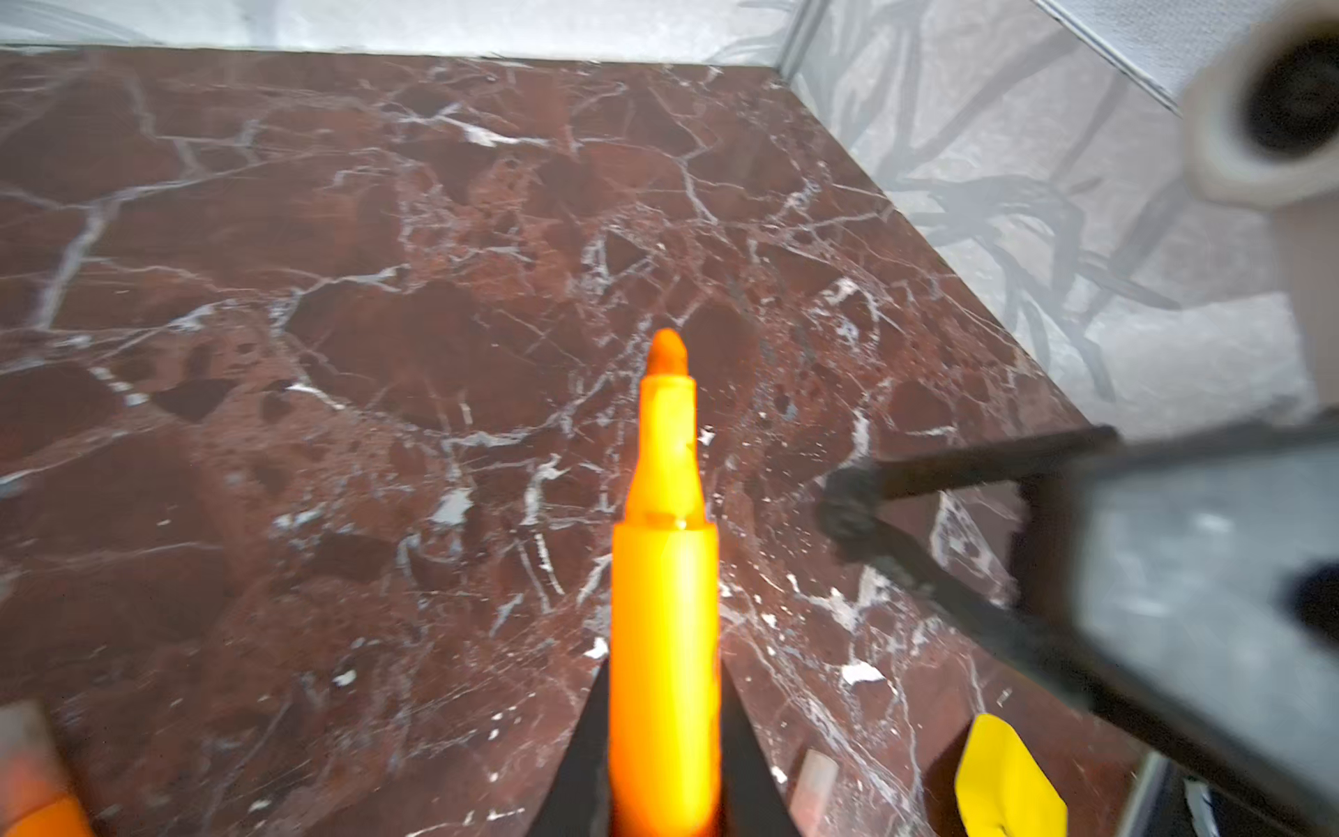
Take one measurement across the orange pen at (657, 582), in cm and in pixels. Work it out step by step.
Physical size ~ 1.4 cm
Edge pixels: (611, 582), (718, 583)
Size in pixels = sqrt((718 - 611)**2 + (583 - 582)**2) = 107 px
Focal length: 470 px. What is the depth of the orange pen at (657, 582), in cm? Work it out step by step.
Depth = focal length * physical size / size in pixels = 470 * 1.4 / 107 = 6.1 cm
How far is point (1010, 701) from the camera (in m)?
0.294
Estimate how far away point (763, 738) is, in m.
0.238
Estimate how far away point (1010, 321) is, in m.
0.565
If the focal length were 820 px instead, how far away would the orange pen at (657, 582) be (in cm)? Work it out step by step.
Depth = focal length * physical size / size in pixels = 820 * 1.4 / 107 = 10.7 cm
